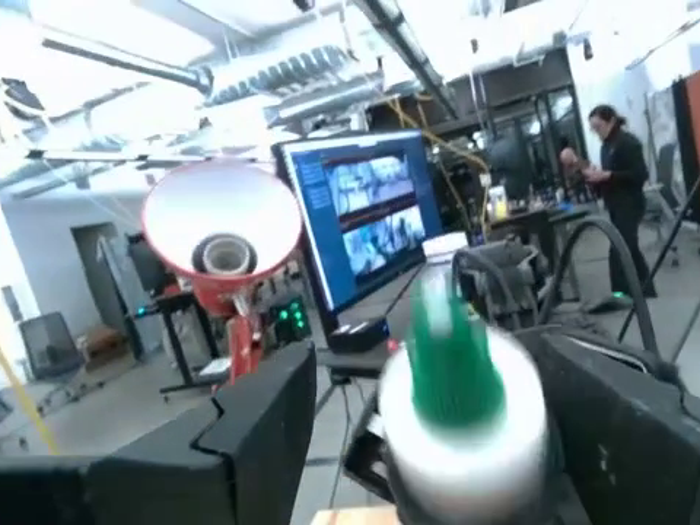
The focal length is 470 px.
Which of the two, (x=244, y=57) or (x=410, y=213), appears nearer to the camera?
(x=410, y=213)

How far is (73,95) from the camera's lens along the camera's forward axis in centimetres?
423.9

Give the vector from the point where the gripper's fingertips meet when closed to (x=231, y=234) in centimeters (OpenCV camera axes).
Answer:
(-10.8, -4.2, 26.2)

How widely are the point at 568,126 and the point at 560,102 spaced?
254mm

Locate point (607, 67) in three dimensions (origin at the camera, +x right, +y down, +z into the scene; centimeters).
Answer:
(260.2, -196.7, 460.4)

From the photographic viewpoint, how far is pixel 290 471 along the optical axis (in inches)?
3.40

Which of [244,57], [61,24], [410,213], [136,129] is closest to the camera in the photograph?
[410,213]

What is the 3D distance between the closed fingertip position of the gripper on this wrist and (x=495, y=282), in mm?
314

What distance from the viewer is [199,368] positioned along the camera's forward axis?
14.163ft

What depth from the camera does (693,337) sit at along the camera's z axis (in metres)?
2.506

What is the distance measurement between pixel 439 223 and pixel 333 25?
2928 mm

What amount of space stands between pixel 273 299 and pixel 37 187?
9.373ft

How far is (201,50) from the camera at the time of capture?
4.028m

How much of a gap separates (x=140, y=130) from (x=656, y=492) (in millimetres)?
5208

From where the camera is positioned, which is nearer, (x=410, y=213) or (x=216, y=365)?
(x=410, y=213)

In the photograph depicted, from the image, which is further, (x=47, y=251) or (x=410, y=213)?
(x=47, y=251)

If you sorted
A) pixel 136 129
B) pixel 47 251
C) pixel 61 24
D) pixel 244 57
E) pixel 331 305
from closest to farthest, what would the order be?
pixel 331 305, pixel 61 24, pixel 244 57, pixel 136 129, pixel 47 251

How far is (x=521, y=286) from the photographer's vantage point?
390 millimetres

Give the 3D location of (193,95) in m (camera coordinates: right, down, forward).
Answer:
(-1.449, -1.550, 4.483)

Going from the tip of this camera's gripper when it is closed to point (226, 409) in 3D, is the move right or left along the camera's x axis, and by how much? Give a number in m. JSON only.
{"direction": "left", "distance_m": 0.035}

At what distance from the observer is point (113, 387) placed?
16.246 ft

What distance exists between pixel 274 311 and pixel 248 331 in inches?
168.69

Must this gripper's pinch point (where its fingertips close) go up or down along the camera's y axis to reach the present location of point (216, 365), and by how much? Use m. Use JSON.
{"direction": "down", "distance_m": 0.885}

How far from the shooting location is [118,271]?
4.943 metres

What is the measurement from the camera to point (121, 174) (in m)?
5.469

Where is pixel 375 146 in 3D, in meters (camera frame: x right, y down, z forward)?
(0.069, -0.305, 1.246)

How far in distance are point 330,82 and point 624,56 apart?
2935mm
